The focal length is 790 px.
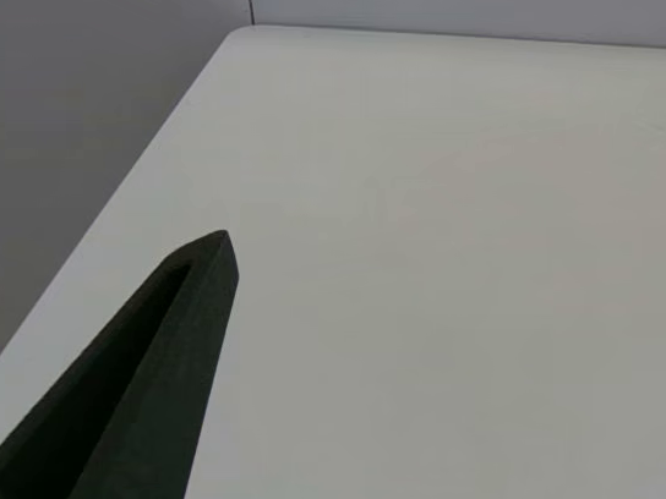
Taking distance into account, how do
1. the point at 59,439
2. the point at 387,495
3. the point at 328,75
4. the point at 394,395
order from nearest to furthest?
the point at 59,439, the point at 387,495, the point at 394,395, the point at 328,75

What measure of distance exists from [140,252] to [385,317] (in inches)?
5.81

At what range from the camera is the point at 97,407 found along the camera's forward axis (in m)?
0.095

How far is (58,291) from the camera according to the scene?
449 millimetres

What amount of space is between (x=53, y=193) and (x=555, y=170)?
582 millimetres

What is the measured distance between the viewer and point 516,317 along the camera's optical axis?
16.28 inches

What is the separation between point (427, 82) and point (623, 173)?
0.183 metres

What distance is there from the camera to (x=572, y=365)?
0.383 metres

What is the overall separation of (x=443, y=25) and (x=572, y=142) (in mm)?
207

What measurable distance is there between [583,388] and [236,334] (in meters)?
0.176

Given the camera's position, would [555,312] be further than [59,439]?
Yes

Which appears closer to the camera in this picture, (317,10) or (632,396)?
(632,396)

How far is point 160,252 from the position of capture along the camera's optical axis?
1.548 ft

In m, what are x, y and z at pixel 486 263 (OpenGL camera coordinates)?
(0.090, -0.008, -0.450)

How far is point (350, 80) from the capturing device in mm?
635

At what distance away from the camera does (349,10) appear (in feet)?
2.334

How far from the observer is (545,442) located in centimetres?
34.7

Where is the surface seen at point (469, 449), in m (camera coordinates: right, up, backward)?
(0.062, -0.090, -0.348)

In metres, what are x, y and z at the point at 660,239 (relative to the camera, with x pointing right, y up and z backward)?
(0.202, 0.007, -0.461)

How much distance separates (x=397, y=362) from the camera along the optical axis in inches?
15.45

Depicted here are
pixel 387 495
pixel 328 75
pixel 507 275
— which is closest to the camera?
pixel 387 495

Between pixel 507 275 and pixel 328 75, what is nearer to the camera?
pixel 507 275

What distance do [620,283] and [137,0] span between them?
0.512 metres
